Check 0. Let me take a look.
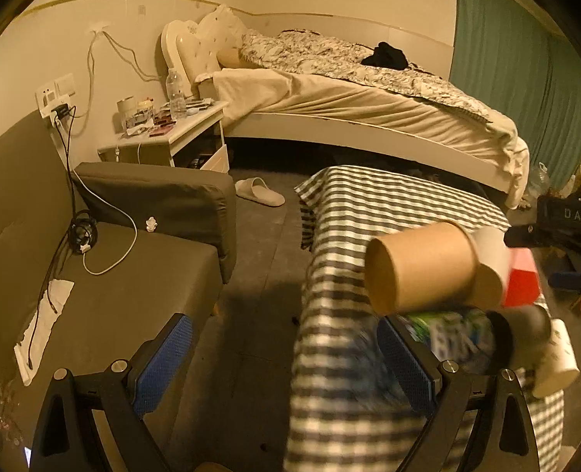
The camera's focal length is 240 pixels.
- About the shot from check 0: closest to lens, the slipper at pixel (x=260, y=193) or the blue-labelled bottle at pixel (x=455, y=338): the blue-labelled bottle
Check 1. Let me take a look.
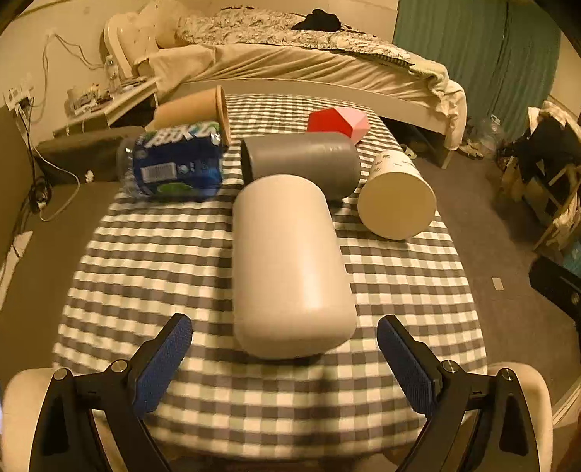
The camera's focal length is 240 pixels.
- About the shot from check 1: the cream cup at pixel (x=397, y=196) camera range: 18.6 cm
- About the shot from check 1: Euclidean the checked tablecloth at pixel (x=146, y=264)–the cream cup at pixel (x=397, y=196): 22.2 cm
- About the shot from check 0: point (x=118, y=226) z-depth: 56.4 cm
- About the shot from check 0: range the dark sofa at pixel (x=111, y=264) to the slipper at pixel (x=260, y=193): 79.1 cm
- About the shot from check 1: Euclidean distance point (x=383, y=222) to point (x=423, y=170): 137.6 cm
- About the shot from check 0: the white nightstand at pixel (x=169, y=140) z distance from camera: 62.9 cm
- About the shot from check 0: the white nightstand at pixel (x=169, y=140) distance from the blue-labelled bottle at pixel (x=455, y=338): 79.1 cm
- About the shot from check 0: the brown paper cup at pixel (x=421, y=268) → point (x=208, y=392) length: 65.3 cm
